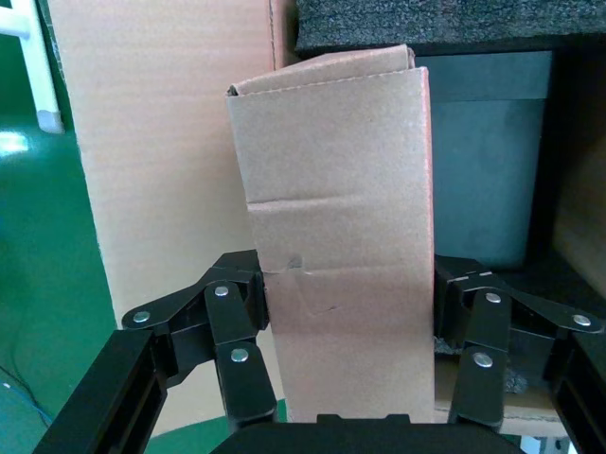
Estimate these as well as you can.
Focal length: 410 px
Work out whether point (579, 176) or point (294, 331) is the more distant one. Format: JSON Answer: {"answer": "point (579, 176)"}
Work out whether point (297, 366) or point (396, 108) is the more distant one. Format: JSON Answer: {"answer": "point (297, 366)"}
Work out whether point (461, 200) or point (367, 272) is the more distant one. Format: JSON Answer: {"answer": "point (461, 200)"}
